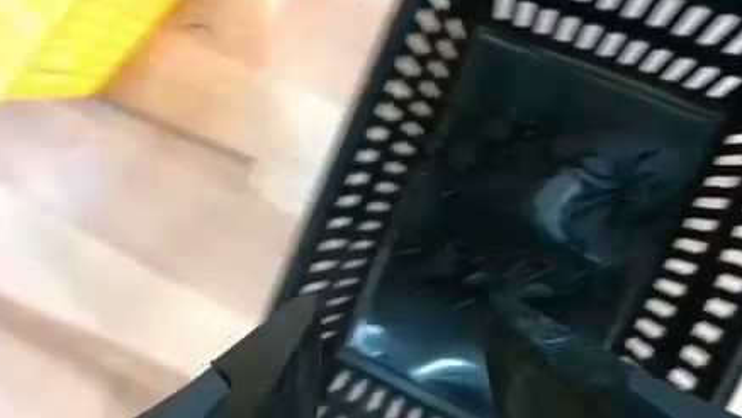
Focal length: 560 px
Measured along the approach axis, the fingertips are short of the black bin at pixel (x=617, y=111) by 8.7 centimetres.
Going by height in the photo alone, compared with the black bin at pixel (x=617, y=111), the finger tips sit lower.
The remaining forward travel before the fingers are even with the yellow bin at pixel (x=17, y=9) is 14.9 centimetres.
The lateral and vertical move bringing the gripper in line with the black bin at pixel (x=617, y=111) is 7.2 centimetres right and 3.1 centimetres up.
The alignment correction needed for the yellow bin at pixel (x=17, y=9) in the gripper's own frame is 15.4 centimetres left and 6.4 centimetres up.
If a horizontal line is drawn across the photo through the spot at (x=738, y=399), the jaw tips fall above it.
